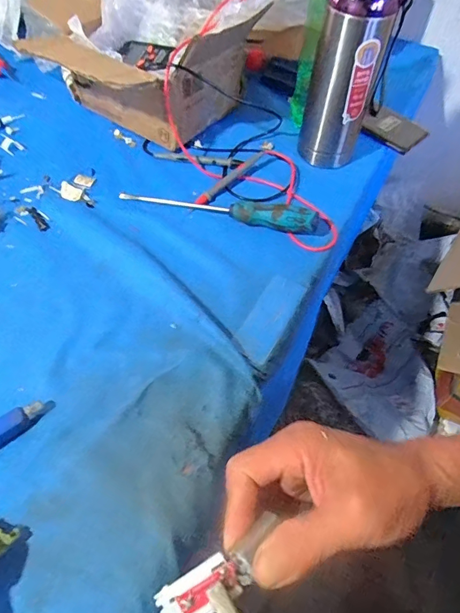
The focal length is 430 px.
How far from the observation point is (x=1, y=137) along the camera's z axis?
60.4 cm

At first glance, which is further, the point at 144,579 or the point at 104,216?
the point at 104,216

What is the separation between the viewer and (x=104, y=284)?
0.473 m

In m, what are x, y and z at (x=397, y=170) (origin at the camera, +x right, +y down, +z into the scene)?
(0.371, -0.301, 0.966)

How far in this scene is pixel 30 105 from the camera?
66.0cm

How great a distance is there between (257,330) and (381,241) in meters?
0.681

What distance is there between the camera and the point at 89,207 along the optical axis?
0.539 m

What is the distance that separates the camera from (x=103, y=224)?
518mm

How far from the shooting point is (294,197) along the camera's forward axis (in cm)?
55.6

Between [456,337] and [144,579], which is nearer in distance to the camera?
[144,579]

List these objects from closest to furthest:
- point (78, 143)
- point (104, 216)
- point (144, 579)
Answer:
point (144, 579) → point (104, 216) → point (78, 143)

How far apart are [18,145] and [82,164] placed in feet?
0.315

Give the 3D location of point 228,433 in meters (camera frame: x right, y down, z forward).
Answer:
(-0.001, 0.116, 0.385)

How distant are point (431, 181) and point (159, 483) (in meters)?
0.921

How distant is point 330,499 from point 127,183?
466 mm

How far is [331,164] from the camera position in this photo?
595 millimetres

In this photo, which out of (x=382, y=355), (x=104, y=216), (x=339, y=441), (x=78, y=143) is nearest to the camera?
(x=339, y=441)

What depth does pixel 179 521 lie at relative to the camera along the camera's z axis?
33.9 cm

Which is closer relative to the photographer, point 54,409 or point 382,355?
point 54,409

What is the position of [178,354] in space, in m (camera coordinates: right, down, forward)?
(-0.051, 0.048, 0.424)

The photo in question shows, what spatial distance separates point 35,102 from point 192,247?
0.387m

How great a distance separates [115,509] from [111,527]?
0.042 feet

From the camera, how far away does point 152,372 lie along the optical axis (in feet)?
1.352
